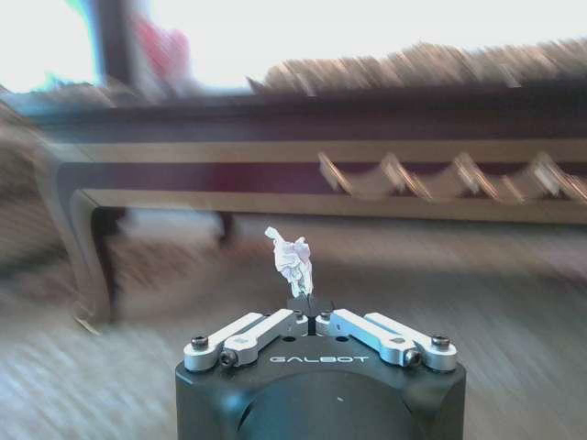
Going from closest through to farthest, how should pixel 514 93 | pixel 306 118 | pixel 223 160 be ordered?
pixel 514 93 → pixel 306 118 → pixel 223 160

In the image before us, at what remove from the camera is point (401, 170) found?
0.542 m

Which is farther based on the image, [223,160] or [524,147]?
[223,160]

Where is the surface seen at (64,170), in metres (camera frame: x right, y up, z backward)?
(-0.452, 0.105, -0.720)

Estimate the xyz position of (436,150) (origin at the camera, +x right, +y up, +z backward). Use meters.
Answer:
(0.216, 0.106, -0.524)

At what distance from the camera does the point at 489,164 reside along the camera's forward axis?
0.514 m

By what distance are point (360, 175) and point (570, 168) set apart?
0.285 meters

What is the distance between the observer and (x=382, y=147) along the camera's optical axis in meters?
0.540

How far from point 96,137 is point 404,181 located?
0.561 m

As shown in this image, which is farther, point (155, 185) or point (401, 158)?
point (155, 185)

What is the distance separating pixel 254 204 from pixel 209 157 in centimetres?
11.5

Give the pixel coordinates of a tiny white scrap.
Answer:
[292,258]

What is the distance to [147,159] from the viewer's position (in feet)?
2.192

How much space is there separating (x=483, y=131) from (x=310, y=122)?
0.249 m

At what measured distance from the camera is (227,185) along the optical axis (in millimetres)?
647

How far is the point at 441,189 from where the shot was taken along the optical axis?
0.541 metres

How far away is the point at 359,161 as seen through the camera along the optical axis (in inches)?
21.94

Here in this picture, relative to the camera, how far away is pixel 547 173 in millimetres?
494
